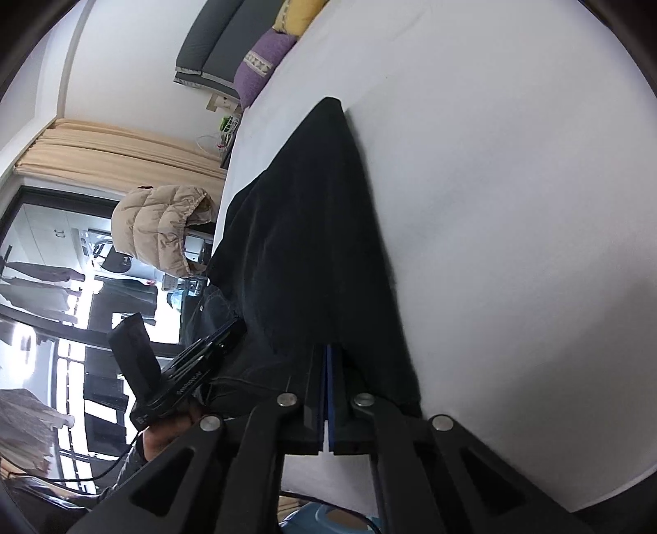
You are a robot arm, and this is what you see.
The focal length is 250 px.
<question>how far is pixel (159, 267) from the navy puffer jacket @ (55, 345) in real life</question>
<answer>No navy puffer jacket in view</answer>
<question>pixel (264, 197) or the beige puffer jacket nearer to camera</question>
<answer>Pixel (264, 197)</answer>
